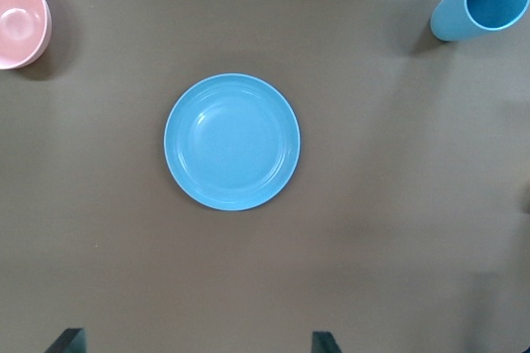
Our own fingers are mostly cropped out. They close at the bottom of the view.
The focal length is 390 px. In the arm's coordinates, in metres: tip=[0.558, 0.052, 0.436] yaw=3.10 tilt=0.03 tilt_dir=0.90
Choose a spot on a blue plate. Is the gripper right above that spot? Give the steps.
Blue plate: pixel (232, 135)
Spot straight below the gripper: (222, 201)
Gap right in the picture: about 0.017 m
Gap up in the picture: about 0.100 m
Picture right, in the arm's axes = (cos(yaw), sin(yaw)) = (cos(3.10), sin(3.10)) = (-0.999, 0.042)
Picture up, in the arm's axes = (-sin(yaw), cos(yaw)) = (-0.042, -0.999)
Move = gap right * picture right + gap up * picture up = 0.017 * (-0.999, 0.042) + 0.100 * (-0.042, -0.999) = (-0.021, -0.099) m
New position = tip + move = (0.558, 0.052) + (-0.021, -0.099) = (0.537, -0.047) m
Length of the move = sqrt((-0.021)^2 + (-0.099)^2) = 0.101 m
Lined up (within 0.02 m)? 0.101 >= 0.02, so no
